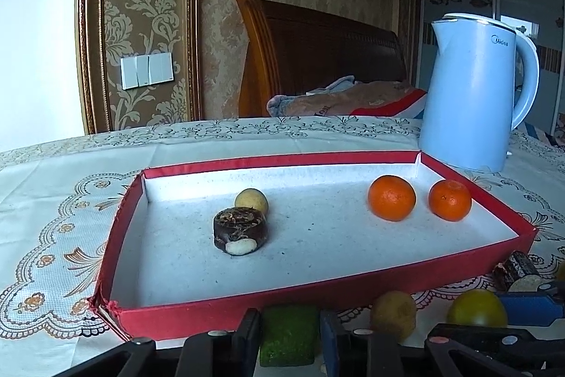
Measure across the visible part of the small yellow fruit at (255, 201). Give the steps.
Physical span ≈ 2.7 cm
Edges: (237, 195), (268, 205)
Apparent span = √((268 - 237)² + (205 - 195)²) = 33 px
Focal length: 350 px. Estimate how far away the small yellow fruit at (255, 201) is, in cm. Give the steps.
Depth = focal length · physical span / apparent span = 350 · 2.7 / 33 = 28.6 cm
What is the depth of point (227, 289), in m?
0.221
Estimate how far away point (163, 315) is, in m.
0.163
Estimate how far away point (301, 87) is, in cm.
134.0
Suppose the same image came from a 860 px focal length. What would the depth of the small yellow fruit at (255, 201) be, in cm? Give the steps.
Depth = focal length · physical span / apparent span = 860 · 2.7 / 33 = 70.4 cm
